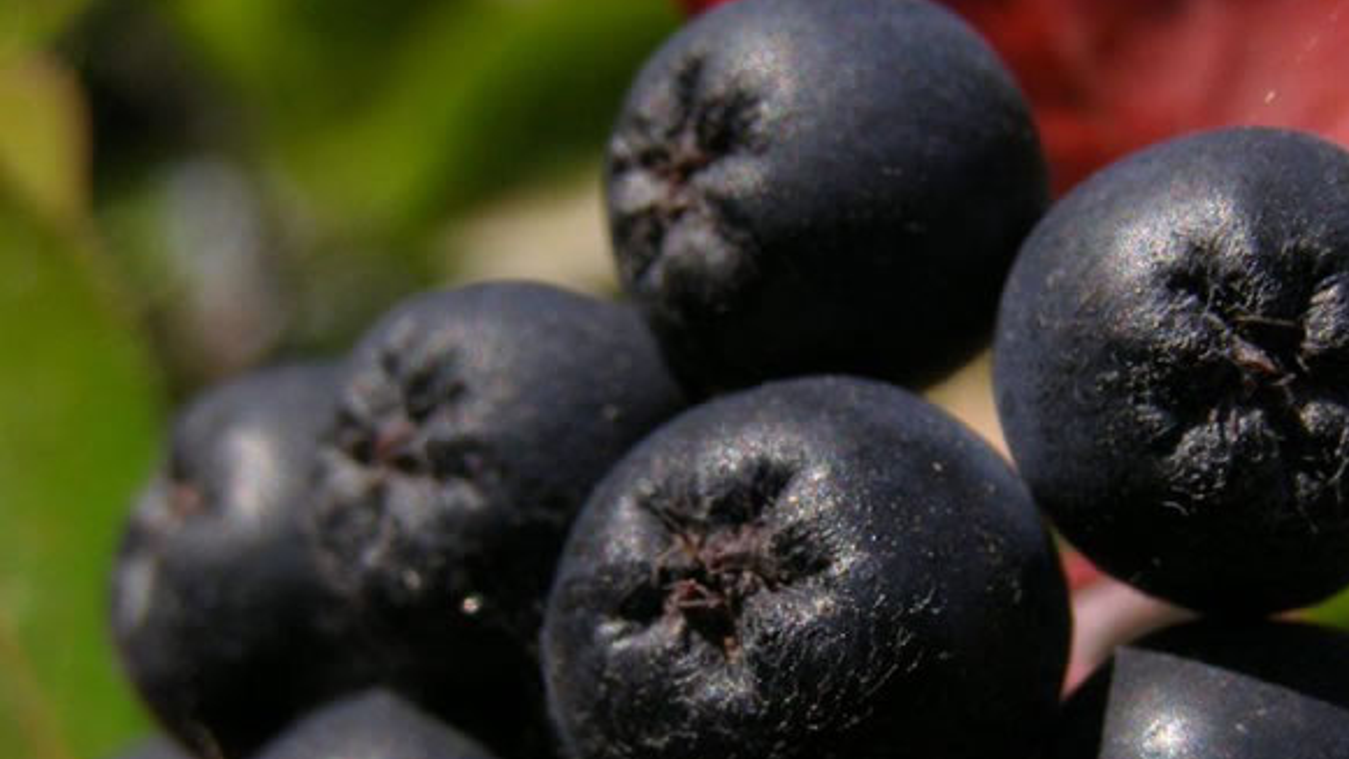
what depth is the dark purple fruit at (809,632) at
Tell me briefly.
Answer: Close to 58mm.
